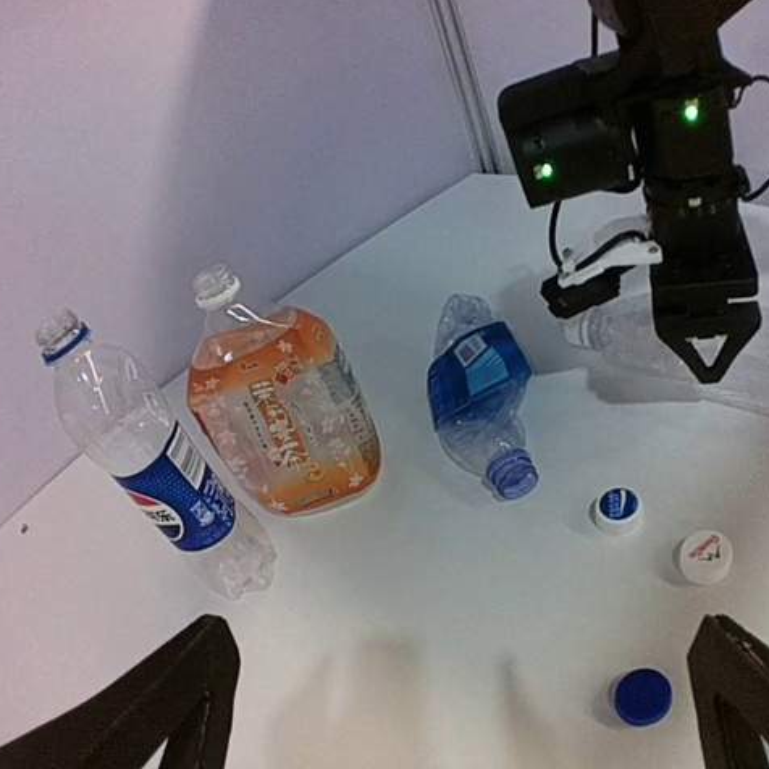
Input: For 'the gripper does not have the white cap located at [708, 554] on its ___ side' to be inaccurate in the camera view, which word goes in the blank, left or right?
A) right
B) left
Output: A
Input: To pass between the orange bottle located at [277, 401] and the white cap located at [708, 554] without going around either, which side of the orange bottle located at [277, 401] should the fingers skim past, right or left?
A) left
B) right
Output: B
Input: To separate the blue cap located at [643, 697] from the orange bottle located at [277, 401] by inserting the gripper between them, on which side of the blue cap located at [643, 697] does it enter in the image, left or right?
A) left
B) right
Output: A
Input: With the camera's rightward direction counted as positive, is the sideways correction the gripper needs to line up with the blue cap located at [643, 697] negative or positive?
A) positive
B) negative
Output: A
